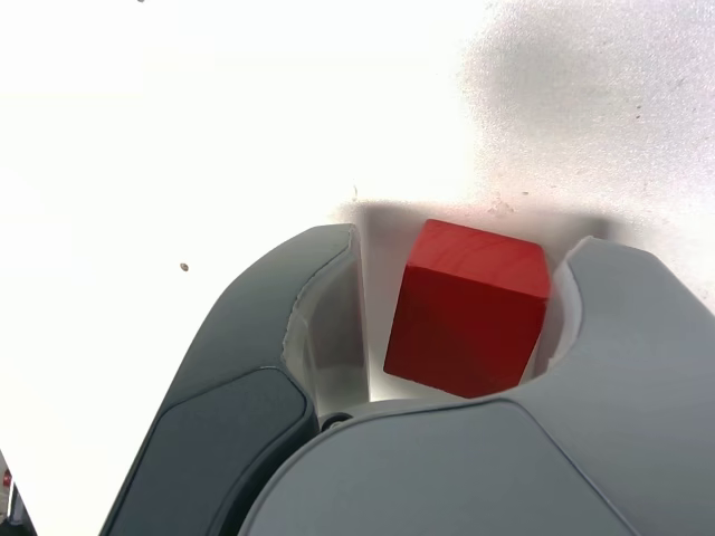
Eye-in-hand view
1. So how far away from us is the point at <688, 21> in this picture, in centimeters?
10.9 cm.
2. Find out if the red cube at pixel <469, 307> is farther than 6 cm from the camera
Yes.
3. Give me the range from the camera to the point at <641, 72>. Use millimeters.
116 mm.
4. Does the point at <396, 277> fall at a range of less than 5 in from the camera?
No.
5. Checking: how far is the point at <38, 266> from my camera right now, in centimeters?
23.1 cm.
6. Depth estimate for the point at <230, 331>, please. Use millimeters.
85 mm.
